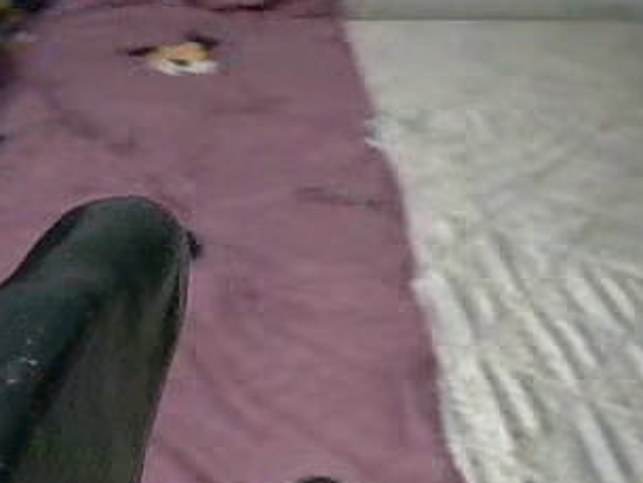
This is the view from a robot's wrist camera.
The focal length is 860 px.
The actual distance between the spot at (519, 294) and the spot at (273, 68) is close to 52.2 centimetres.
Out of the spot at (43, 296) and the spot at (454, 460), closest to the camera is the spot at (43, 296).
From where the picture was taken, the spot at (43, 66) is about 112.7 centimetres away.
